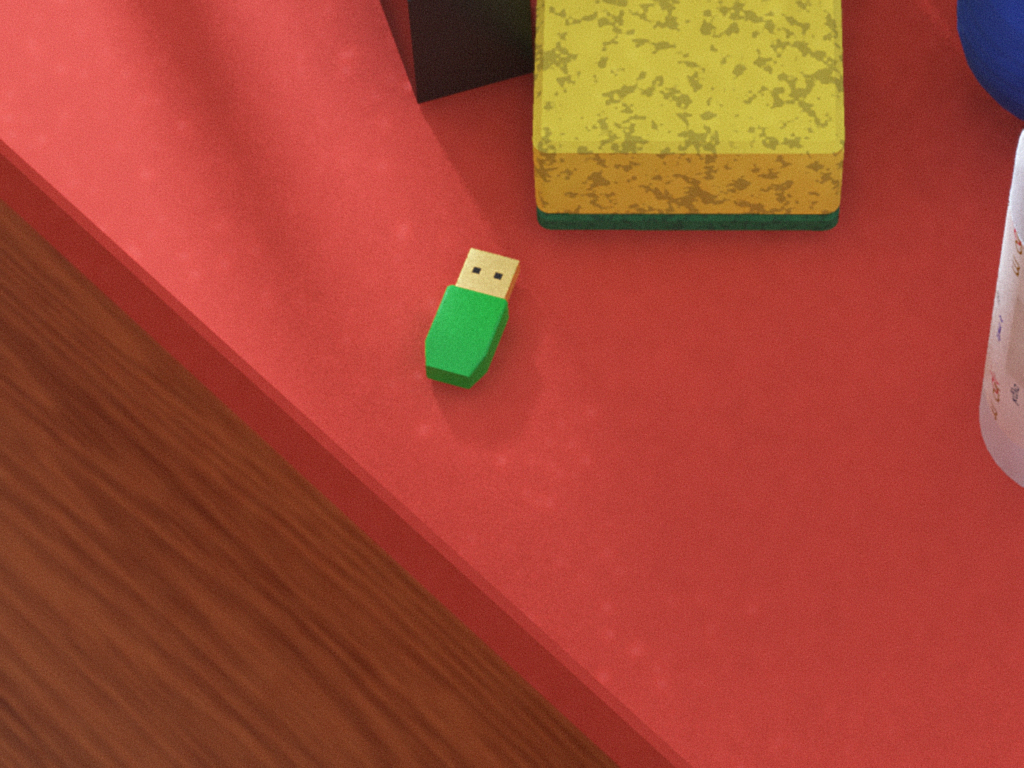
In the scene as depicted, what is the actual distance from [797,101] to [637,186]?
4.2 centimetres

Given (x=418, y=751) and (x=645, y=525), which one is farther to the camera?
(x=418, y=751)

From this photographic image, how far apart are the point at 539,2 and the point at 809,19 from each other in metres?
0.06

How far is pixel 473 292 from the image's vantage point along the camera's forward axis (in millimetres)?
819

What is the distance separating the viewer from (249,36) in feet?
2.85

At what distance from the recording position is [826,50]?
819 millimetres

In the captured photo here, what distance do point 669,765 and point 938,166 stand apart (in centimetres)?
16.7

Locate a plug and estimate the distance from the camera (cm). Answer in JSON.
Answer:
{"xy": [471, 320], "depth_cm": 81.5}

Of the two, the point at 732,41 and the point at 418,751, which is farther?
the point at 418,751

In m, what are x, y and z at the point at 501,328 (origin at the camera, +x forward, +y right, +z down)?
(0.819, -0.002, -0.013)

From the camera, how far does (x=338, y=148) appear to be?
85.2 centimetres

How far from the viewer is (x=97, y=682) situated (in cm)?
148.7

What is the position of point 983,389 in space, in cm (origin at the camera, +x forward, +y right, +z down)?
(79.6, 10.5, 0.1)

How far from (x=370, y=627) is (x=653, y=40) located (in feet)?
2.31

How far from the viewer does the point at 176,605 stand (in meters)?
1.50

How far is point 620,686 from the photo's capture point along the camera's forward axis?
0.77 meters

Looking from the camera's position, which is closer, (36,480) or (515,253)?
(515,253)

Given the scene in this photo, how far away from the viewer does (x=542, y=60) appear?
821 millimetres
